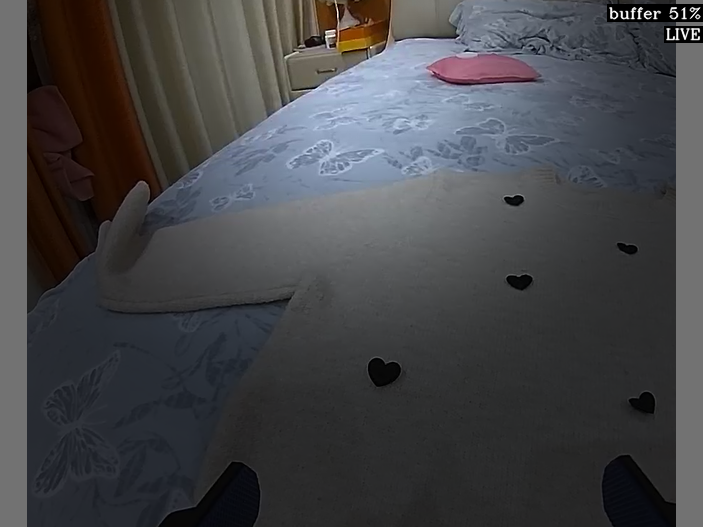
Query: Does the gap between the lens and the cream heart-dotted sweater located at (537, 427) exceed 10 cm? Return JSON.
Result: {"value": true}
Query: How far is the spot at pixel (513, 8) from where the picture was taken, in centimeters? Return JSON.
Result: {"value_cm": 131.5}
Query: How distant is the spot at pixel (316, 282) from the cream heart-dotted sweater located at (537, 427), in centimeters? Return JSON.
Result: {"value_cm": 20.1}
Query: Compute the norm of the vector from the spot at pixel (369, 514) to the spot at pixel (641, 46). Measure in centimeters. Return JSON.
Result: {"value_cm": 150.9}
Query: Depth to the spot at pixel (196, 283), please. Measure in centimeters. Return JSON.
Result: {"value_cm": 40.3}
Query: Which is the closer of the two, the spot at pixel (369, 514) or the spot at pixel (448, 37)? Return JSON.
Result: {"value": "spot at pixel (369, 514)"}
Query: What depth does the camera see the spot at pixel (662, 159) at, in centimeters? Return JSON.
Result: {"value_cm": 51.3}
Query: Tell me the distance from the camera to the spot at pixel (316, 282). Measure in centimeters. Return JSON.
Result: {"value_cm": 34.9}
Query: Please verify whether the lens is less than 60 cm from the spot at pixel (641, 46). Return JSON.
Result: {"value": false}
